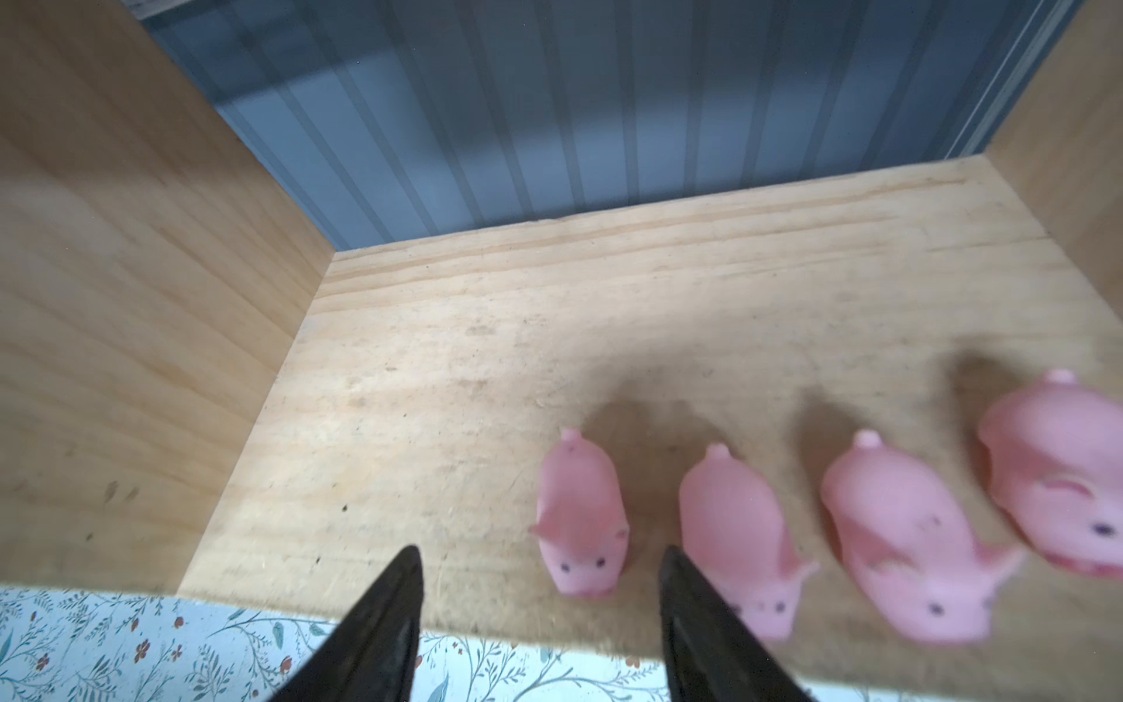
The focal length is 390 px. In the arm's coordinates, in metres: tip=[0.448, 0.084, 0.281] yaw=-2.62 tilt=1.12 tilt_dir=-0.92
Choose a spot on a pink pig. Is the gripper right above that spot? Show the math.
Pink pig: pixel (579, 530)
Spot straight below the gripper: (565, 585)
Error right in the picture ~ 0.007 m
Error up in the picture ~ 0.014 m
Picture right, in the arm's axes = (cos(yaw), sin(yaw)) = (cos(-2.62), sin(-2.62)) = (-0.867, -0.498)
Picture up, in the arm's axes = (-sin(yaw), cos(yaw)) = (0.498, -0.867)
Move = error right * picture right + error up * picture up = 0.007 * (-0.867, -0.498) + 0.014 * (0.498, -0.867) = (0.001, -0.016) m
Goal = tip + move = (0.448, 0.084) + (0.001, -0.016) = (0.449, 0.068) m
Distance to move = sqrt(0.001**2 + (-0.016)**2) = 0.016 m
Lined up (within 0.02 m)? 0.016 < 0.02, so yes
